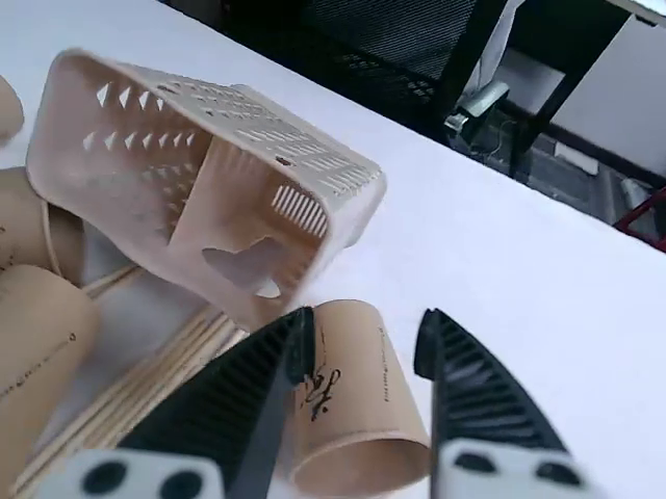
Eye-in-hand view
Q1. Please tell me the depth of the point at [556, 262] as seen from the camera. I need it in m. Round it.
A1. 0.40 m.

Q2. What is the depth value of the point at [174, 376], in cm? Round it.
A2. 26 cm.

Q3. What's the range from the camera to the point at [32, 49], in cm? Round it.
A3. 37 cm.

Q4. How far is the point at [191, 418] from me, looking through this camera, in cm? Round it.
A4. 9 cm.

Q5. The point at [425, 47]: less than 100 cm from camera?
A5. Yes.

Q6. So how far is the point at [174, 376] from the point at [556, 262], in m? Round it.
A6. 0.31 m.

